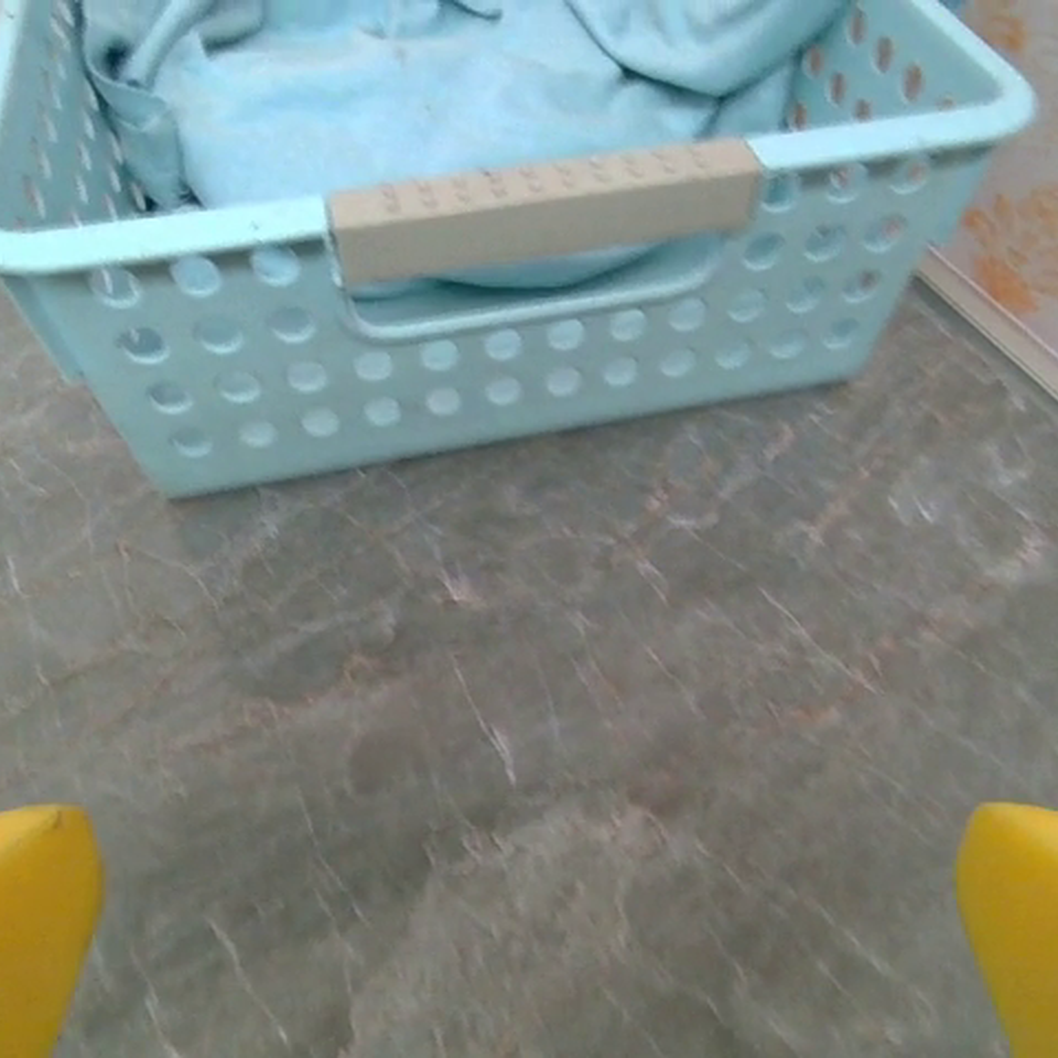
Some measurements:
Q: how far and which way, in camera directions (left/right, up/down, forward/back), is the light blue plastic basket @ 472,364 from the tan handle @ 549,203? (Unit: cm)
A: left by 1.6 centimeters / down by 2.1 centimeters / forward by 4.3 centimeters
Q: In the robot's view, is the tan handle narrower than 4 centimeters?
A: yep
